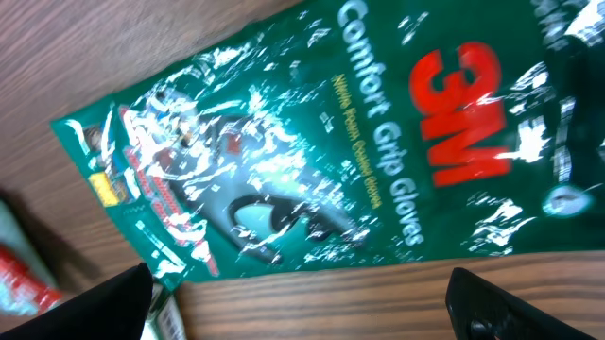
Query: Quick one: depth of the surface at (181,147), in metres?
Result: 0.164
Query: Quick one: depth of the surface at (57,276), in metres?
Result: 0.291
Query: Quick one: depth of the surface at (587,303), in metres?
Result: 0.158
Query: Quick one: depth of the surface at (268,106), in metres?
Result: 0.142
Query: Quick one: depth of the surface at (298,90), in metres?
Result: 0.135
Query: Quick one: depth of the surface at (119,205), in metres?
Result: 0.194
